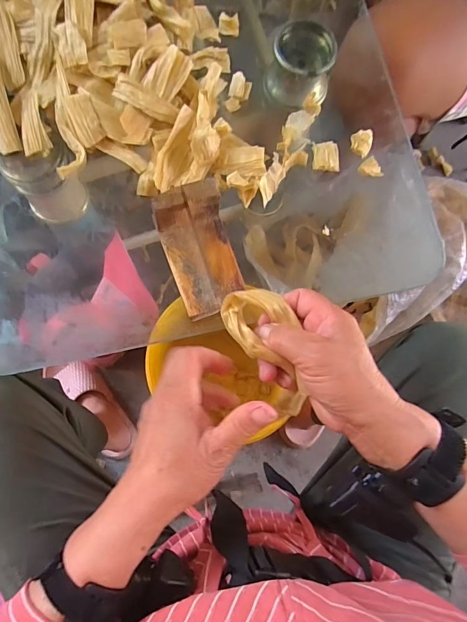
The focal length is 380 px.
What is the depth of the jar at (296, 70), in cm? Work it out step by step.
Edges: (313, 20), (288, 109)
True size ≈ 10.9 cm
Size in pixels = √((313 - 288)² + (109 - 20)²) = 92 px
Distance = focal length · true size / size in pixels = 380 · 10.9 / 92 = 45.0 cm
